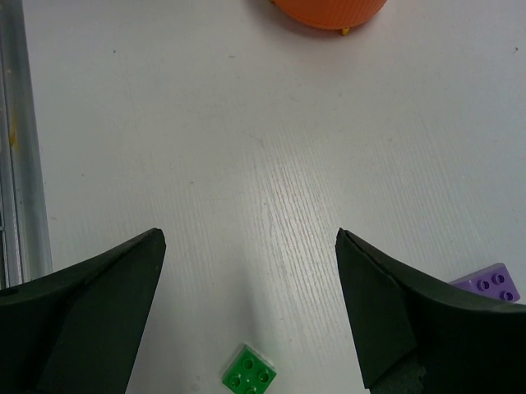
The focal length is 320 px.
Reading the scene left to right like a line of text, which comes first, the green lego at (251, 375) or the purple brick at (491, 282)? the green lego
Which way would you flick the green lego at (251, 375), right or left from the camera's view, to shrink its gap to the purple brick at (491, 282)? right
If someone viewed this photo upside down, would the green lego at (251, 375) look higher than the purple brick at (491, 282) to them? yes
